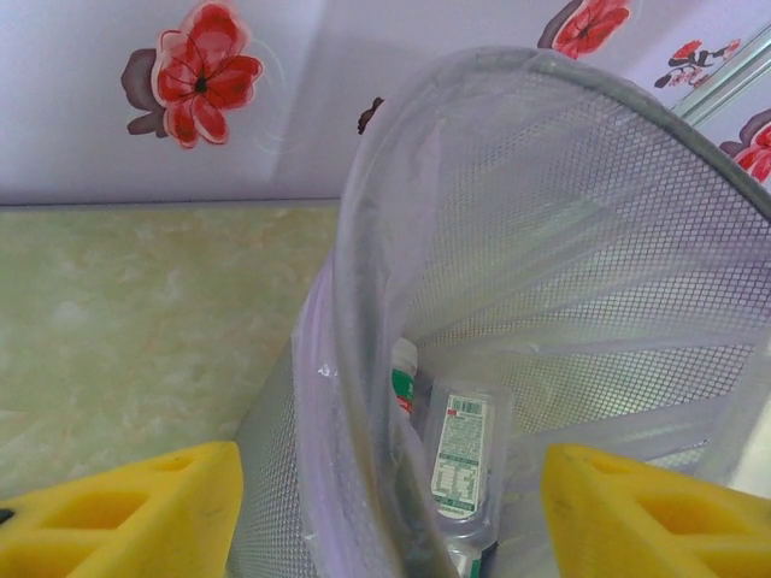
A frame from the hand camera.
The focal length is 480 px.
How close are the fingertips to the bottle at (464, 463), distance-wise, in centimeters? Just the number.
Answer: 23.8
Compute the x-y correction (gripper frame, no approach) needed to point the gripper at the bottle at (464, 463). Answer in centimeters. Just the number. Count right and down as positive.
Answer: (4.8, 18.0)
